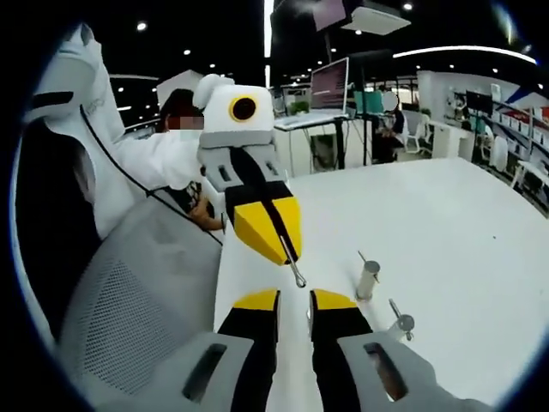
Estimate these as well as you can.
The distance between the lens and the cotter pin at (291, 260) is 11cm.
Along the camera's viewing axis, the spot at pixel (314, 67) is 381cm out.
The camera is separated from the spot at pixel (310, 279) by 26cm.
The spot at pixel (167, 305) has a depth from the camera of 19cm.
